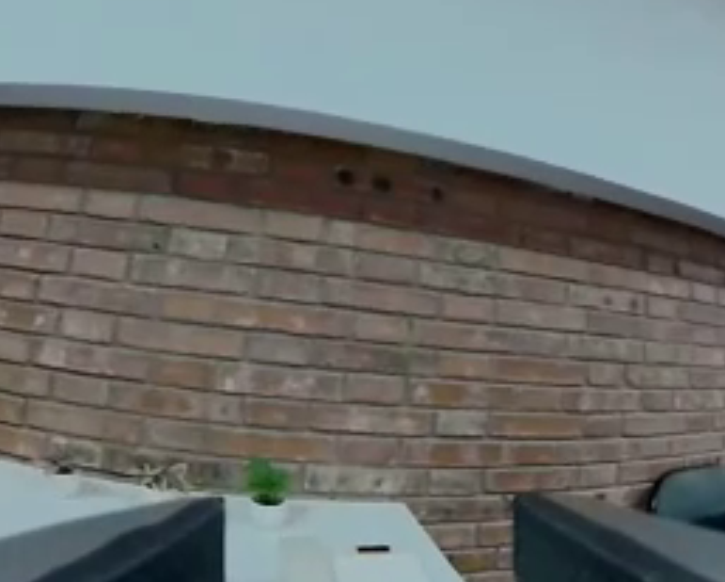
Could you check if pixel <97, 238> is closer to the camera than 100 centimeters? Yes.
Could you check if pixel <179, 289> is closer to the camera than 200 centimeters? Yes.
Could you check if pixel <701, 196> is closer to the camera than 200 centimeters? Yes.
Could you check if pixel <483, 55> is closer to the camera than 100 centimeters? Yes.
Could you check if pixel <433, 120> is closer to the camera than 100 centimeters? Yes.
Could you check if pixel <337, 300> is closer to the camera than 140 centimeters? Yes.
